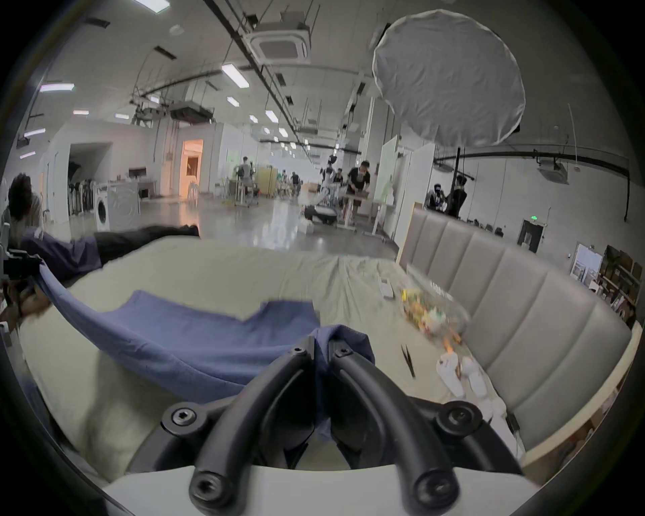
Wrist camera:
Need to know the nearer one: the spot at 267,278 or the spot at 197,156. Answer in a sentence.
Comparing how far the spot at 267,278 and the spot at 197,156 are from the camera, the nearer is the spot at 267,278.
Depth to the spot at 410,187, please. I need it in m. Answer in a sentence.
The spot at 410,187 lies at roughly 2.831 m from the camera.
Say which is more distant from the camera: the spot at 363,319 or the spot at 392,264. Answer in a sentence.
Comparing the spot at 363,319 with the spot at 392,264, the object at greater depth is the spot at 392,264.
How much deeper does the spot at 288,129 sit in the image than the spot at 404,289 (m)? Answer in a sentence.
Seen from the camera, the spot at 288,129 lies further off than the spot at 404,289 by about 5.799 m.
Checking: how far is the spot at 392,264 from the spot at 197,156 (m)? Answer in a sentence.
distance from the spot at 392,264 to the spot at 197,156 is roughly 7.819 m
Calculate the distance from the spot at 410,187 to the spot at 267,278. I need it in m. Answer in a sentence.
The straight-line distance between the spot at 410,187 and the spot at 267,278 is 2.971 m.
